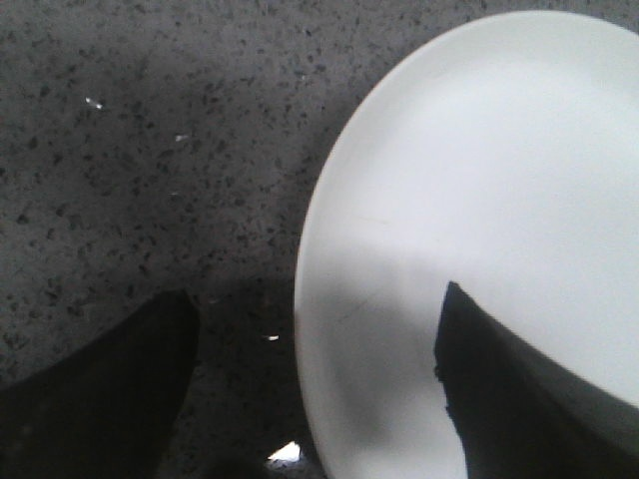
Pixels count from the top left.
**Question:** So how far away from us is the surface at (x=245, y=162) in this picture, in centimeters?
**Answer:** about 14.9 cm

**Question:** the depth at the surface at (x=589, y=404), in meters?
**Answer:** about 0.072 m

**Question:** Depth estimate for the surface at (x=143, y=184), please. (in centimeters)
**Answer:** about 14.0 cm

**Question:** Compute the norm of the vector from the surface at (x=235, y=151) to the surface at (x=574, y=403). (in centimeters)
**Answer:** about 11.0 cm

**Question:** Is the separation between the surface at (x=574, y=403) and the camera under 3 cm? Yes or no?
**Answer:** no

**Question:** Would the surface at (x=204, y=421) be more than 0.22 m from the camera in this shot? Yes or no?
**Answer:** no

